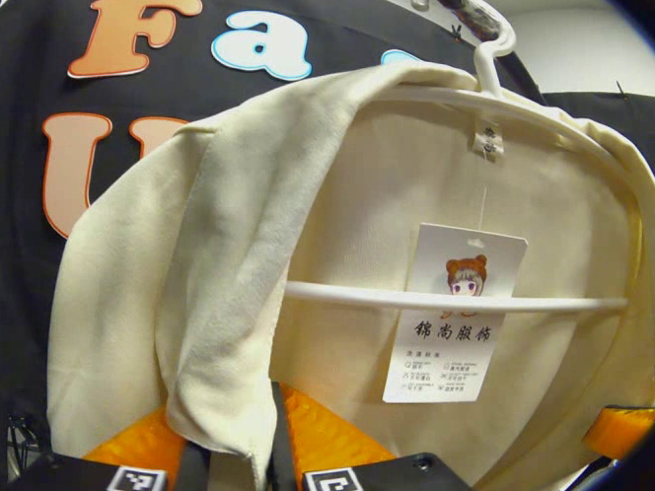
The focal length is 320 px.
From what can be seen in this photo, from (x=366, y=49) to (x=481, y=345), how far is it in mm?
841

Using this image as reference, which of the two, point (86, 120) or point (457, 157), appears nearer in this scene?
point (457, 157)

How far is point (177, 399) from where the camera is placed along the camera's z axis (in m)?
0.091

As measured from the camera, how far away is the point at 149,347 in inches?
4.93

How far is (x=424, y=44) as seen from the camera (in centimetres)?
77.3

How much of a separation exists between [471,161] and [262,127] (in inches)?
4.16

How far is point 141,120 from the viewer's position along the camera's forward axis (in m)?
0.473

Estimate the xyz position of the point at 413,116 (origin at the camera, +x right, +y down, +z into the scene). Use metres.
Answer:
(0.046, -0.070, 0.140)

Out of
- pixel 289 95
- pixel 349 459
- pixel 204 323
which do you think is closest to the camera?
pixel 349 459

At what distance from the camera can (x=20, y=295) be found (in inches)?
16.49

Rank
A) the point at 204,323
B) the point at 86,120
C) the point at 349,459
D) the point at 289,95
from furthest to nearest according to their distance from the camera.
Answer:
1. the point at 86,120
2. the point at 289,95
3. the point at 204,323
4. the point at 349,459

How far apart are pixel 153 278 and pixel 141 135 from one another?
495 mm

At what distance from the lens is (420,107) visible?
0.457 feet

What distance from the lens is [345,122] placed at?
11.3 cm

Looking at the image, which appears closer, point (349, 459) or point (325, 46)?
point (349, 459)

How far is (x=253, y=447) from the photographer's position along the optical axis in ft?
0.273

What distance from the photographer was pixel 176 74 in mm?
496

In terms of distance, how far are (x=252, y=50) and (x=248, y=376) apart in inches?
28.21

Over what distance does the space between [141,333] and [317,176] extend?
0.114 meters

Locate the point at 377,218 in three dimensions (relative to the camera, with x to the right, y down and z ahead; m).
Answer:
(0.023, -0.013, 0.140)

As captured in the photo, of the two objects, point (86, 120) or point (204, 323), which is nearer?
point (204, 323)

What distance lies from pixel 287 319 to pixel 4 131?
2.449 ft

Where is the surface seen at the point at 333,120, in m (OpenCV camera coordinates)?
(0.005, -0.053, 0.112)
